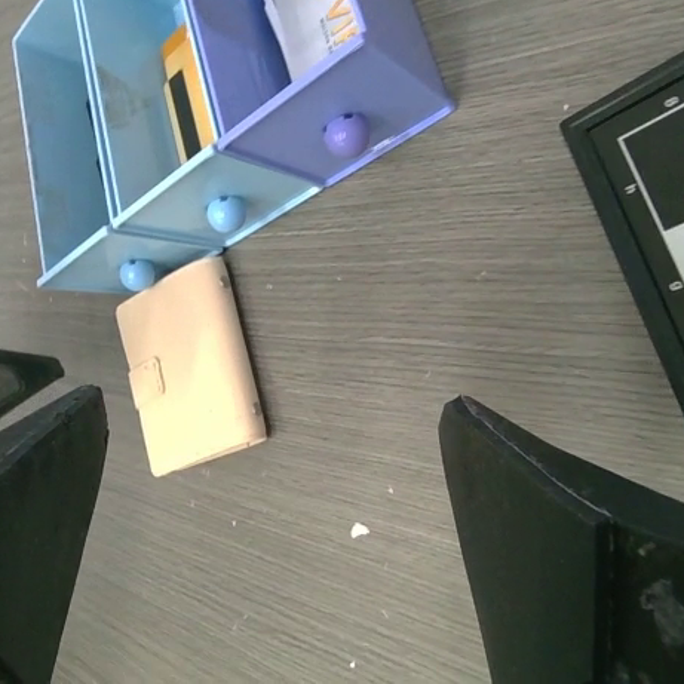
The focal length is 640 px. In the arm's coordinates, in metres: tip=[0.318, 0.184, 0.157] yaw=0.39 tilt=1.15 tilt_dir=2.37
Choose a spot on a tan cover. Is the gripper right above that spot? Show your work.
Tan cover: at (192, 383)
Where the gripper would land: (516, 402)
Error right in the image ≈ -0.166 m
Error up in the image ≈ 0.009 m
Image right, in the arm's axes = (cos(yaw), sin(yaw)) = (cos(0.39), sin(0.39)) = (0.925, 0.380)
Image up, in the arm's axes = (-sin(yaw), cos(yaw)) = (-0.380, 0.925)
Move = error right × image right + error up × image up = -0.166 × (0.925, 0.380) + 0.009 × (-0.380, 0.925) = (-0.157, -0.055) m
Goal = tip + move = (0.318, 0.184) + (-0.157, -0.055) = (0.161, 0.129) m
Distance to move = √((-0.157)² + (-0.055)²) = 0.166 m
Lined up (within 0.02 m)? 0.166 ≥ 0.02, so no
